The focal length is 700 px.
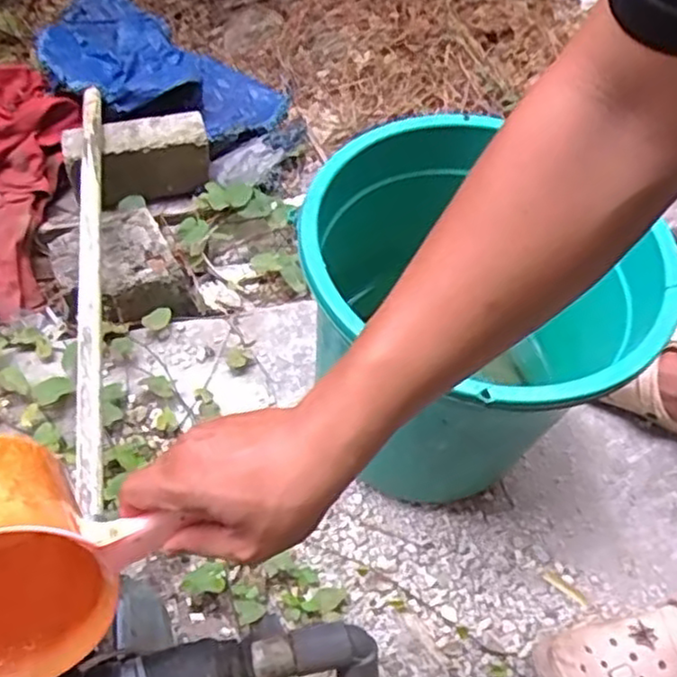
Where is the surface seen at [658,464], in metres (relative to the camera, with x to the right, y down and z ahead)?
(0.402, 0.161, 0.920)

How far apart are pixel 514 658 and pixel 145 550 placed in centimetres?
48.4

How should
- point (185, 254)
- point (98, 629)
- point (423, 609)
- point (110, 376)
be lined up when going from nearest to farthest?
point (98, 629) < point (423, 609) < point (110, 376) < point (185, 254)

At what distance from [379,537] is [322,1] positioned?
97.2 centimetres

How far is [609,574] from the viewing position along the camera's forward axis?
0.82 meters

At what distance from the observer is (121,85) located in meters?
1.06

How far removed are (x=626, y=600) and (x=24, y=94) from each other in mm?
1071

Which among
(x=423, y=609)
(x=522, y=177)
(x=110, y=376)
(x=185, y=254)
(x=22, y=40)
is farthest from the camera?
(x=22, y=40)

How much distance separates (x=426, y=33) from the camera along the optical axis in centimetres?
127.3

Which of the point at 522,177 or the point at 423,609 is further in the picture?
the point at 423,609

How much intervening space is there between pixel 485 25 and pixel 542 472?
802 millimetres

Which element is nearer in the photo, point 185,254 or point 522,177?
point 522,177

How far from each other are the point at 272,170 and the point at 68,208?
1.062 ft

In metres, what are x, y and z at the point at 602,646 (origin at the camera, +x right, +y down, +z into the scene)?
(0.260, 0.306, 0.702)

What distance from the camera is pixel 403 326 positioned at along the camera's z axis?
38.2 cm

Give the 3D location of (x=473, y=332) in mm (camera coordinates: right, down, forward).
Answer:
(69, -2, 373)

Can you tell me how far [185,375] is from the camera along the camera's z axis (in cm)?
90.6

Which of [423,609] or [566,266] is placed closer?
[566,266]

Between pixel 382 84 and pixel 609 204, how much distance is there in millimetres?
961

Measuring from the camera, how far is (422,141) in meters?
0.76

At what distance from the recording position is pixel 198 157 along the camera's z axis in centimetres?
107.0

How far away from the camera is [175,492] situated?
38.4 centimetres

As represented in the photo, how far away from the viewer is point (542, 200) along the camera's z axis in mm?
357
